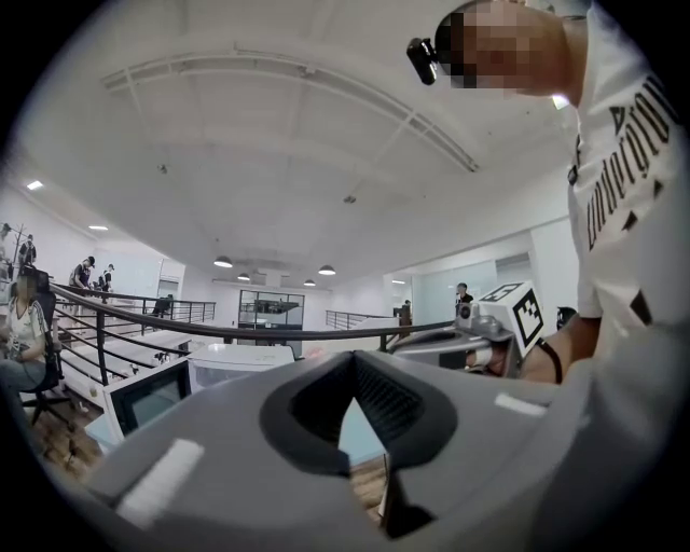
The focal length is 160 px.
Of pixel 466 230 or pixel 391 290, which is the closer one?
pixel 466 230

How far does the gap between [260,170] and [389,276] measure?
4.06 meters

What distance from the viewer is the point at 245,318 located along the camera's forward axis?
6285 millimetres

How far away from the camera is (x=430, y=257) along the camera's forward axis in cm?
287.7

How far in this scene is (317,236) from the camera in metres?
4.97

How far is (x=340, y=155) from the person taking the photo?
2.32 metres

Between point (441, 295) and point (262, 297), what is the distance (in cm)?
665.3

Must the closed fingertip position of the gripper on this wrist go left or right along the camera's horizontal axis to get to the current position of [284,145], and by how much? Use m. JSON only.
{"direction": "left", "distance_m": 0.983}

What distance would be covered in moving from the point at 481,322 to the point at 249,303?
7684 mm

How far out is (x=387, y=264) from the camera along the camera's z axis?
3824mm

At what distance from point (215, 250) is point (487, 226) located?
7.60 metres

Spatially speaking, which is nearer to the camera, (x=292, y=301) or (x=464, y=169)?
(x=464, y=169)

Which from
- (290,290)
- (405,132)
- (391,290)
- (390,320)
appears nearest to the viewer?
(405,132)

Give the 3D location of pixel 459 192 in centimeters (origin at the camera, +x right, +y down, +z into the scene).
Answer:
(200.1, -144.4, 236.9)

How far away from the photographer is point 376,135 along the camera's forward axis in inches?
75.42

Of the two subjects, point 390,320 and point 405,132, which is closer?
point 405,132

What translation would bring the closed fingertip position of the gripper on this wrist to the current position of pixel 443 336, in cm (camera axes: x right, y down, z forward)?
(12.0, 3.0, 7.8)

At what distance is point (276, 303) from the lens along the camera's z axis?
6511 millimetres

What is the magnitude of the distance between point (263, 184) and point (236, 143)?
41.53 inches

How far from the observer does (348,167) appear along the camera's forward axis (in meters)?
2.55

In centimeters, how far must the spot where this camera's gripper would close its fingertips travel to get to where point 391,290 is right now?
461.9

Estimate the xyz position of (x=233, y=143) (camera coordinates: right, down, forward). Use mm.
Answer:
(-1798, -2059, 1847)

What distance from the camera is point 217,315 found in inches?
226.72

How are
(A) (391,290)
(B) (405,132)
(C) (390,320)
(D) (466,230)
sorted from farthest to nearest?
1. (A) (391,290)
2. (C) (390,320)
3. (D) (466,230)
4. (B) (405,132)

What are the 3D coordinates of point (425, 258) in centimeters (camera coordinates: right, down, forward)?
(152.2, -30.0, 297.1)

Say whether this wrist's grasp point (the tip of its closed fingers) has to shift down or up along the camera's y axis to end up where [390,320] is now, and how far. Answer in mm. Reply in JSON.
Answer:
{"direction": "down", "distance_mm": 966}

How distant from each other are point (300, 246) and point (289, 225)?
4.018 ft
